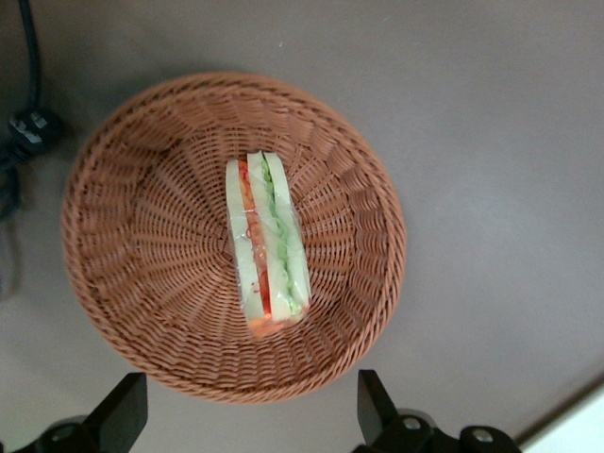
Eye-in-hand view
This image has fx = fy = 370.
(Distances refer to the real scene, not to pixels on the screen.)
How far does the point at column 189, row 398 sit from the point at column 52, row 258? -> Best guess: 20.7 cm.
Is the distance from the camera to the sandwich @ column 265, row 245 smaller than the distance from the camera to the basket @ column 142, row 237? -> Yes.
Kindly provide the distance between the point at column 33, row 215 and the basket @ column 142, row 237. -> Around 11.9 cm, point to point.
How far does the point at column 243, row 75 lie from the point of view of this shot? -> Roughly 27.2 cm.
depth from camera for the point at column 329, row 171 -> 32.6 cm or so.
what is distance of the point at column 33, row 215 to the camera -> It's 35.4 cm away.
Need depth of the point at column 189, row 398 from the camera. -> About 40.6 cm from the camera.
When you look at this picture and think about how far things are from the camera, which would you say is nearer, the point at column 52, row 258 or the point at column 105, row 44? -> It looks like the point at column 105, row 44 is nearer.
